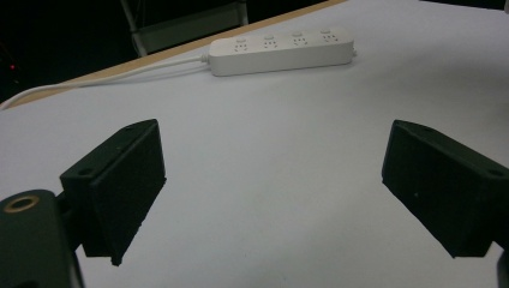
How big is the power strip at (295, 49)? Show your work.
True size: about 19.9 cm
Endpoints: (209, 58), (352, 44)
Apparent size = sqrt((352 - 209)^2 + (58 - 44)^2) = 144 px
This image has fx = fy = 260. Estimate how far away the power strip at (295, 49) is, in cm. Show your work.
Depth = focal length * true size / apparent size = 260 * 19.9 / 144 = 35.9 cm
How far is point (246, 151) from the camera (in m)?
0.25
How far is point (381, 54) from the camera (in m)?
0.39
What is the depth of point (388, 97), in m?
0.30
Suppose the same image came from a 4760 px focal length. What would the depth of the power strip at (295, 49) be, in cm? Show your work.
Depth = focal length * true size / apparent size = 4760 * 19.9 / 144 = 657.8 cm
